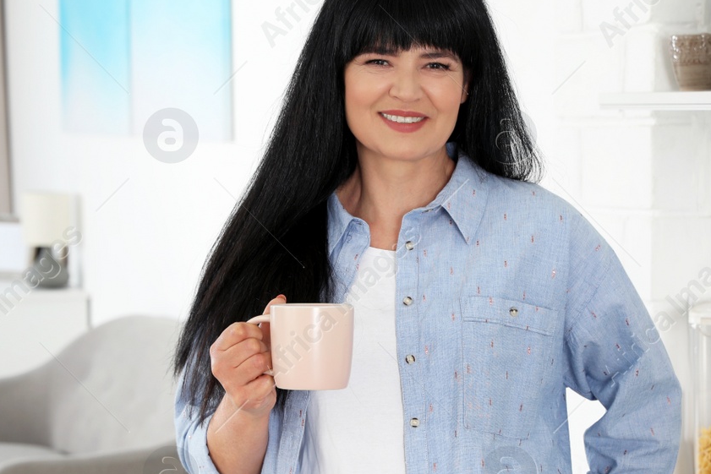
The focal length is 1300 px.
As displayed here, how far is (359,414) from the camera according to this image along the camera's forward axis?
4.32ft

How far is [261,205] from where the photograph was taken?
141 cm

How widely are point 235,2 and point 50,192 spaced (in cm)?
146

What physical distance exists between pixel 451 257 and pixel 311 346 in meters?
0.22

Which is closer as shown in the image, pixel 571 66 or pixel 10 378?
pixel 571 66

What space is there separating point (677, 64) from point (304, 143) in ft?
2.18

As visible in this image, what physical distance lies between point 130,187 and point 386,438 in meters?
3.00

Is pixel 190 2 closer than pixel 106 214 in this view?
Yes

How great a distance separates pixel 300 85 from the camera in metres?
1.39

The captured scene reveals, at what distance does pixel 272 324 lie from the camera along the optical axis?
121cm

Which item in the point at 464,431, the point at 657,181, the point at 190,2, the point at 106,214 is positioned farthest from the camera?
the point at 106,214

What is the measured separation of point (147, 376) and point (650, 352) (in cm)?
234

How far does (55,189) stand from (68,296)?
2.06 feet

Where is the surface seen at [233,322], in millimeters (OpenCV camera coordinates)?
(-130, 91, 1387)

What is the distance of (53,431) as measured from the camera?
396 centimetres

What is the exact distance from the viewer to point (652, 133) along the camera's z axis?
6.17 feet

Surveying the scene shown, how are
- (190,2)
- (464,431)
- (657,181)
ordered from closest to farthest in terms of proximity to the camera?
(464,431), (657,181), (190,2)

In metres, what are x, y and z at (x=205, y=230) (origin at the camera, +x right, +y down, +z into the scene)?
(-0.42, -0.02, 3.60)

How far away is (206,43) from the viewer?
3.66m

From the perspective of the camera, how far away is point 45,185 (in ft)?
16.8

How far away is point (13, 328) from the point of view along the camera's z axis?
4449 mm

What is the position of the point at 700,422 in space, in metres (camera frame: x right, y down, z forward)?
(0.49, 0.27, 1.86)

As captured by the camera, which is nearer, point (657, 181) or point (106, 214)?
point (657, 181)
